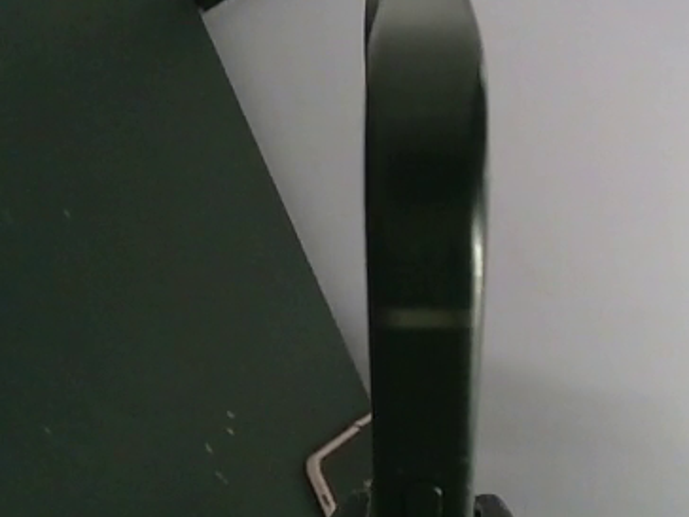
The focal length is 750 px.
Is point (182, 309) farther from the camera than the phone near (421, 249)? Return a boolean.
true
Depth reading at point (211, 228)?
66.9 cm
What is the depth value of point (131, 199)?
59.5 cm
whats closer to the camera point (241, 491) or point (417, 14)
point (417, 14)
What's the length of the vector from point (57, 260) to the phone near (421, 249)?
49.4 cm
